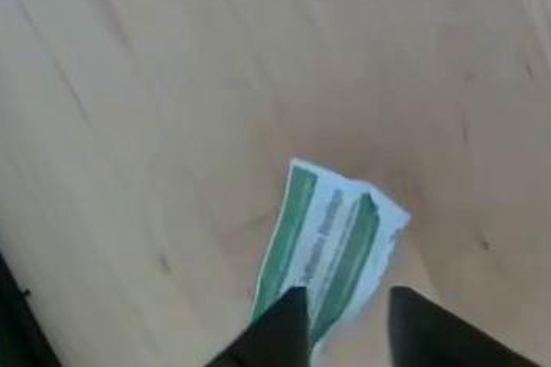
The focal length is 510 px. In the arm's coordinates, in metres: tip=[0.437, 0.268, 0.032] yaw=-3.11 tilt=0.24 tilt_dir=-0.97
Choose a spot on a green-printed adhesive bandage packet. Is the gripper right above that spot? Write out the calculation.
Green-printed adhesive bandage packet: at (342, 219)
Spot straight below the gripper: (349, 272)
Error right in the picture: about -0.002 m
Error up in the picture: about 0.014 m
Picture right, in the arm's axes = (cos(yaw), sin(yaw)) = (cos(-3.11), sin(-3.11)) = (-1.000, -0.032)
Picture up, in the arm's axes = (-sin(yaw), cos(yaw)) = (0.032, -1.000)
Move = error right * picture right + error up * picture up = -0.002 * (-1.000, -0.032) + 0.014 * (0.032, -1.000) = (0.002, -0.014) m
Target = tip + move = (0.437, 0.268) + (0.002, -0.014) = (0.439, 0.254) m
Length of the move = sqrt(0.002^2 + (-0.014)^2) = 0.014 m
Lined up (within 0.02 m)? 0.014 < 0.02, so yes
